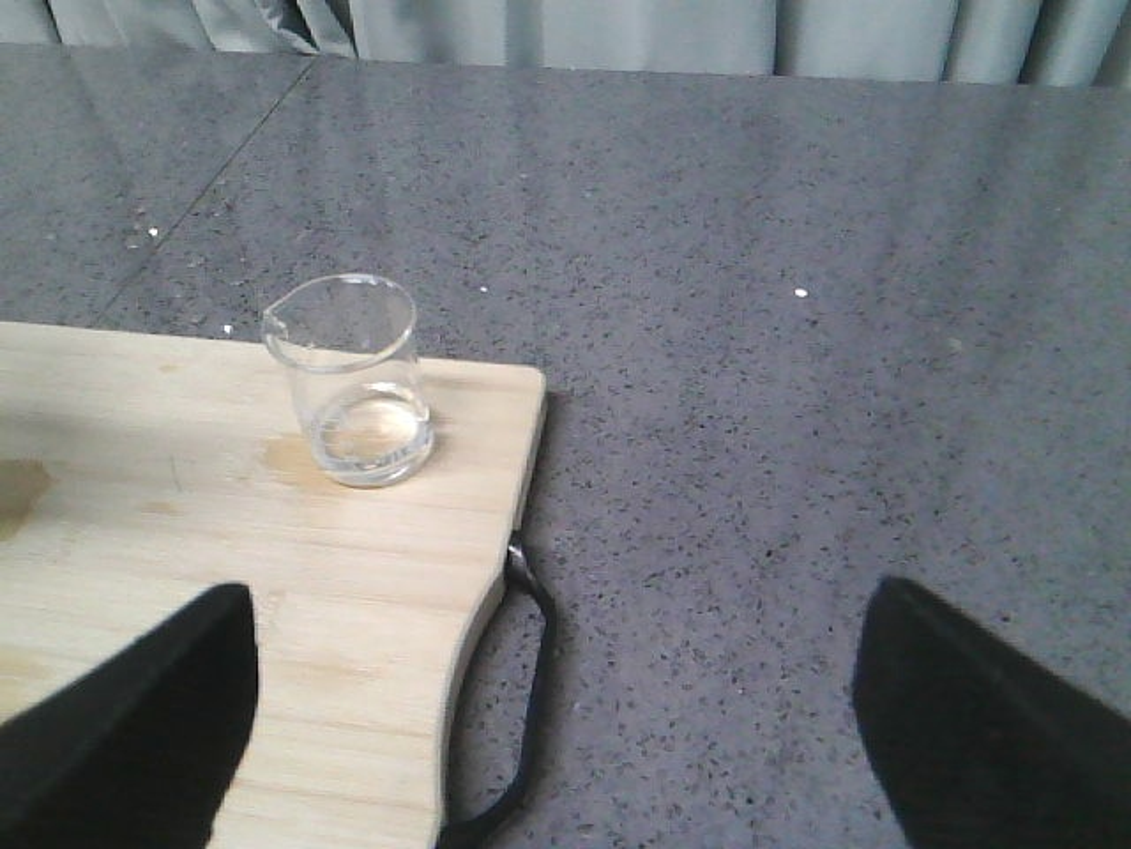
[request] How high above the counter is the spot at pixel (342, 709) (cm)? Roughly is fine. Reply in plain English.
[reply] It's 2 cm up.
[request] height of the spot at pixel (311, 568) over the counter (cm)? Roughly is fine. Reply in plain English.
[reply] It's 2 cm up.
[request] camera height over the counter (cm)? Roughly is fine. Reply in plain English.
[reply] It's 25 cm up.
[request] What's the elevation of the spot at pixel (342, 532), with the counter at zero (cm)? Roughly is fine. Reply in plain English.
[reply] Its height is 2 cm.
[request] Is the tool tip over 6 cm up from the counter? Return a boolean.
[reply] true
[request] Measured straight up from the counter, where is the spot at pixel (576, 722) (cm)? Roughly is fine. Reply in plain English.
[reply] It's 0 cm up.
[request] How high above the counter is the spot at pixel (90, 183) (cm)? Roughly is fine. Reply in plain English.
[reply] Its height is 0 cm.
